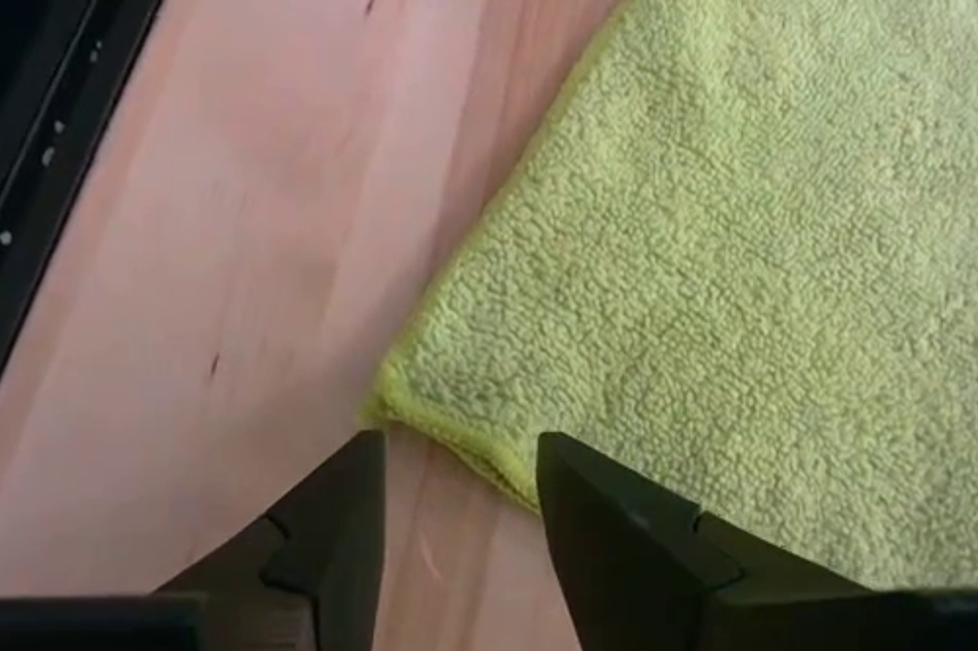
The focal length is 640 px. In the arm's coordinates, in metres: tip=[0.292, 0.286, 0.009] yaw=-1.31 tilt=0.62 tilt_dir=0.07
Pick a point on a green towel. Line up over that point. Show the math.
Green towel: pixel (736, 296)
Spot straight below the gripper: (462, 460)
Offset right in the image ≈ 0.067 m
Offset up in the image ≈ 0.039 m
Image right, in the arm's axes = (cos(yaw), sin(yaw)) = (cos(-1.31), sin(-1.31)) = (0.258, -0.966)
Image up, in the arm's axes = (-sin(yaw), cos(yaw)) = (0.966, 0.258)
Move = offset right × image right + offset up × image up = 0.067 × (0.258, -0.966) + 0.039 × (0.966, 0.258) = (0.055, -0.055) m
New position = tip + move = (0.292, 0.286) + (0.055, -0.055) = (0.347, 0.231) m
Distance to move = √(0.055² + (-0.055)²) = 0.078 m
Lined up to begin with (within 0.02 m)? 0.078 ≥ 0.02, so no
